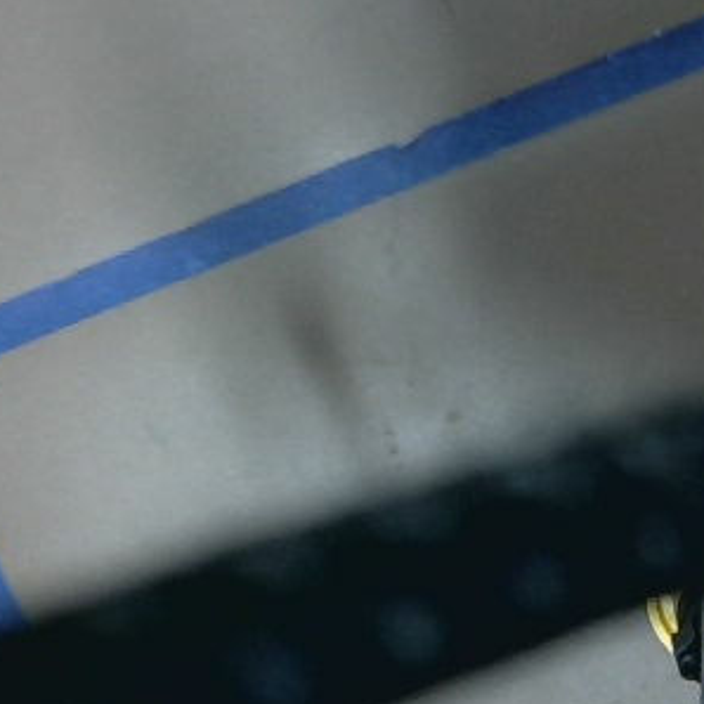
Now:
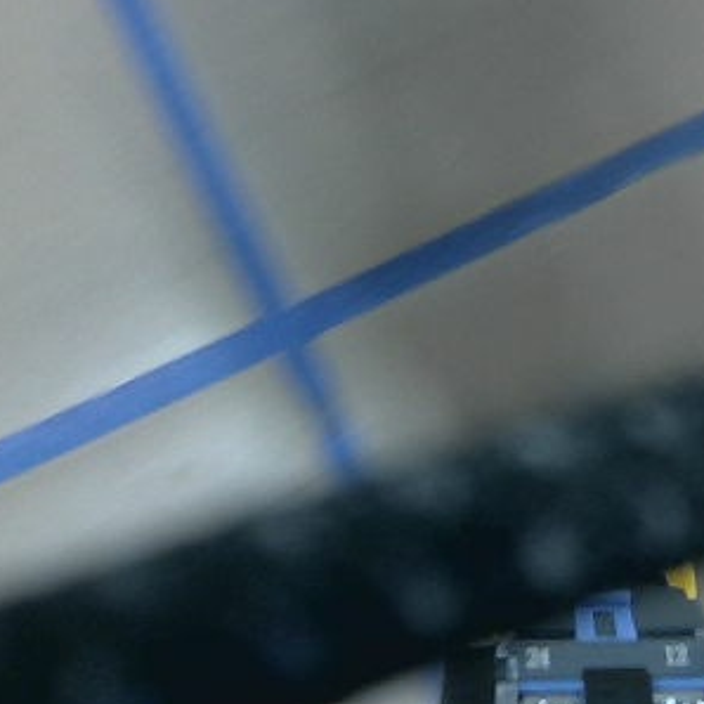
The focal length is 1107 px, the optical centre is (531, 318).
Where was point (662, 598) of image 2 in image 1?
on the gripper
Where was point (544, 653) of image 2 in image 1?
on the gripper
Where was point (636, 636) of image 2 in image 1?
on the gripper
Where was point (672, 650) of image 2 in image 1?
on the gripper
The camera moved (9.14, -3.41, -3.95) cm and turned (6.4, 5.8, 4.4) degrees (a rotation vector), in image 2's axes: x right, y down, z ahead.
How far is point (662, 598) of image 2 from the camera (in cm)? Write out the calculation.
In image 1: it moves with the camera, so can't triangulate
Estimated depth ≈ 13.5 cm
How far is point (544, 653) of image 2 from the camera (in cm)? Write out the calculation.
In image 1: it moves with the camera, so can't triangulate
Estimated depth ≈ 11.9 cm
